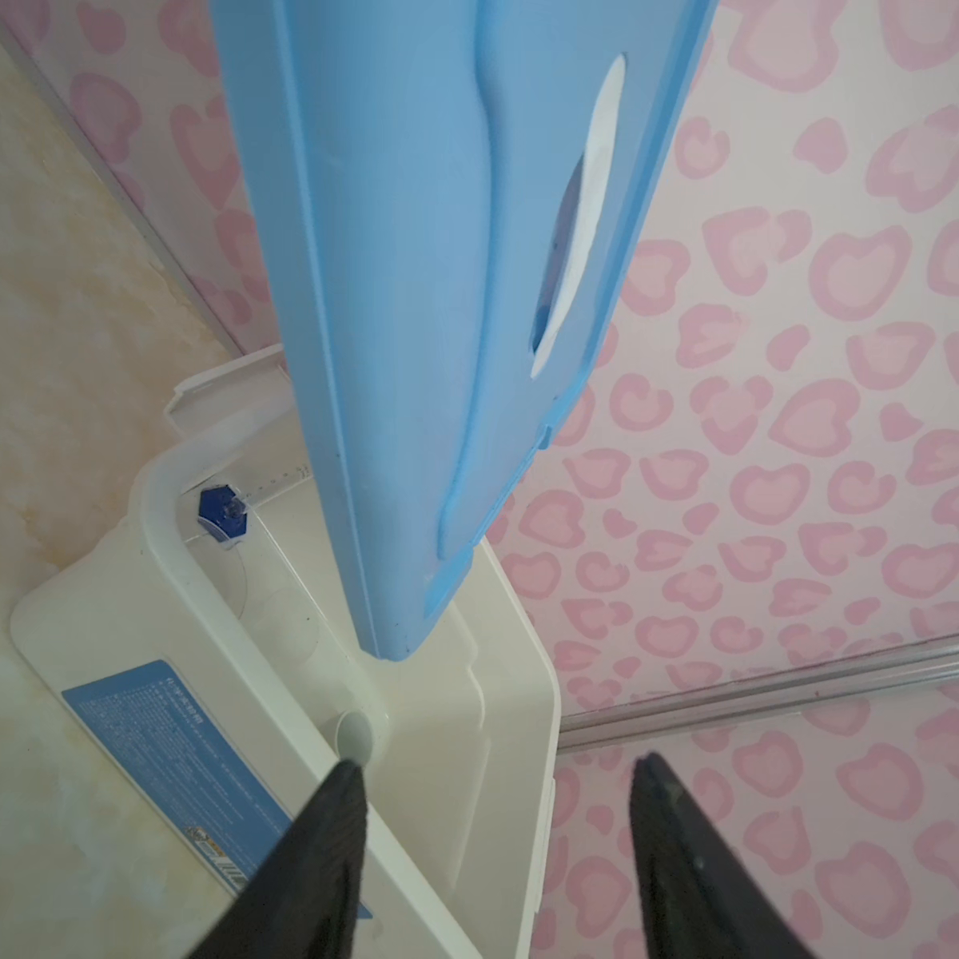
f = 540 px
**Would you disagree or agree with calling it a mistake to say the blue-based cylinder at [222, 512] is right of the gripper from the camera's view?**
agree

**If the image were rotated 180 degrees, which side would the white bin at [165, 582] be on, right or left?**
right

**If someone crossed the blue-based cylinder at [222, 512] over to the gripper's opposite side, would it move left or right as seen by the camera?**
right

